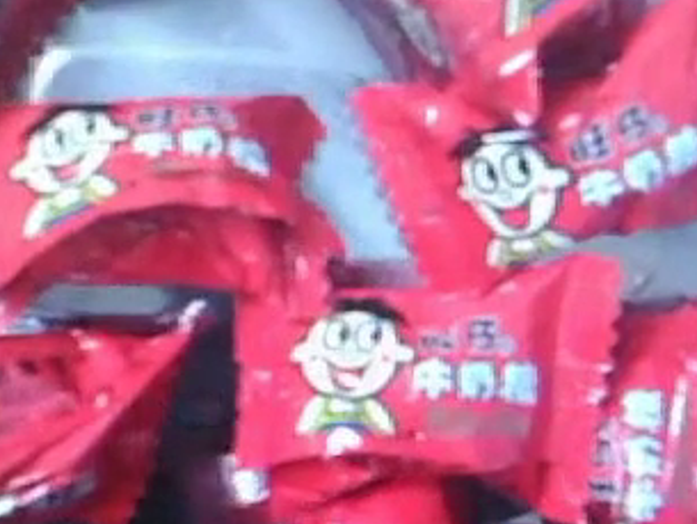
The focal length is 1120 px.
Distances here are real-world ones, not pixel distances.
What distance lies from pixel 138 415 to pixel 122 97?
3.7 centimetres

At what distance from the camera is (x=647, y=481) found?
12.1 cm

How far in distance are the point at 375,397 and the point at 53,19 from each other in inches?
2.19

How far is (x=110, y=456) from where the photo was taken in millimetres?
124

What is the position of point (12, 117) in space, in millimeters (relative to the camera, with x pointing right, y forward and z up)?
(-36, 120, 15)

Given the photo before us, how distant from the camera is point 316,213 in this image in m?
0.128

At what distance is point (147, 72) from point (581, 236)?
5.2 cm

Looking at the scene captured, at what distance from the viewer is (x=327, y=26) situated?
0.431 feet

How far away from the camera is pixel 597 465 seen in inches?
4.82

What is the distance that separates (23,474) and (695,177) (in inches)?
3.02

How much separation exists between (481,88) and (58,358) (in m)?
0.053

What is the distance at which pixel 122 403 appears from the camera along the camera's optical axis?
0.395ft

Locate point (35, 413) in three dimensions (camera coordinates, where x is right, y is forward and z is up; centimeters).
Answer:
(-3.3, 11.7, -1.6)

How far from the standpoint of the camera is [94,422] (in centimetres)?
11.8

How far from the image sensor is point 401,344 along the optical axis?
0.122 metres

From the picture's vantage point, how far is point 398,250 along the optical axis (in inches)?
5.27

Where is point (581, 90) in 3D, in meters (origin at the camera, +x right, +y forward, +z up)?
(0.024, 0.118, 0.018)

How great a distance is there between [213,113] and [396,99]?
0.021 metres
